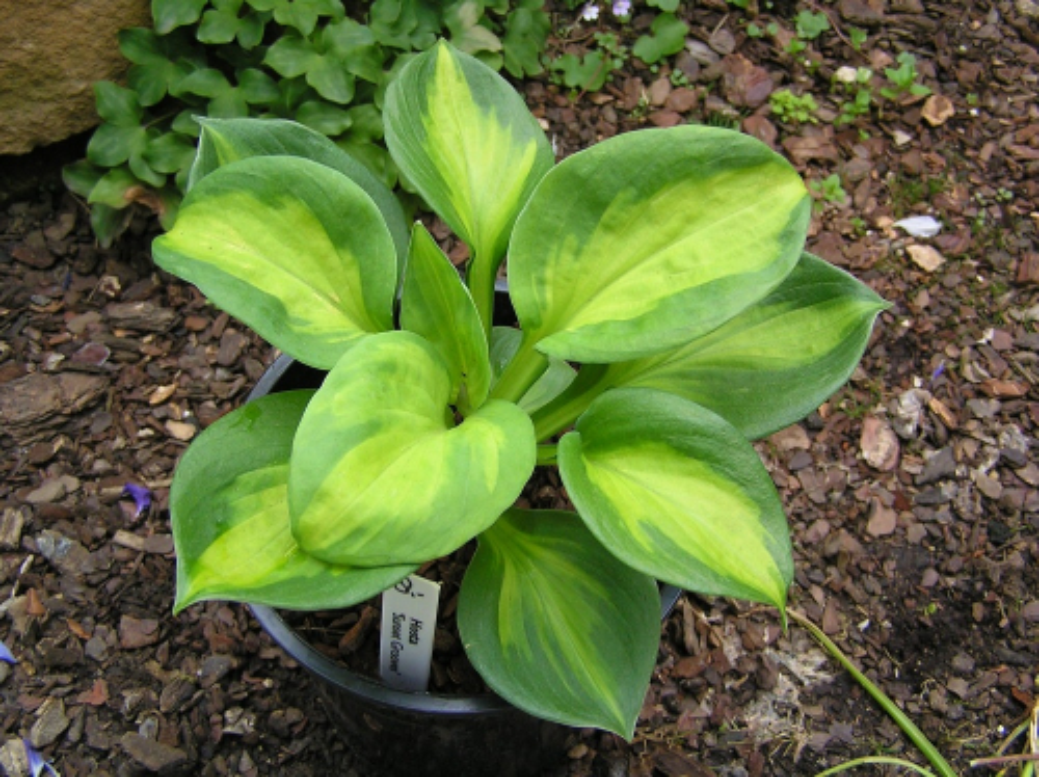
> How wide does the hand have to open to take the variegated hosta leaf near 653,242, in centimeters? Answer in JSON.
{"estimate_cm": 8.6}
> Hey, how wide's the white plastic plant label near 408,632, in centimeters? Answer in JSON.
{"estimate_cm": 2.1}
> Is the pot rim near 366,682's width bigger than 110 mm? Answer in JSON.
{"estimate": true}
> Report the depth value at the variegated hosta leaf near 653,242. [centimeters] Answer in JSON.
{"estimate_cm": 64.7}
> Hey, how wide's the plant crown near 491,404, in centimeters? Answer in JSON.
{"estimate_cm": 27.7}
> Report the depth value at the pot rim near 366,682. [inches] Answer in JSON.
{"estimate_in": 27.3}
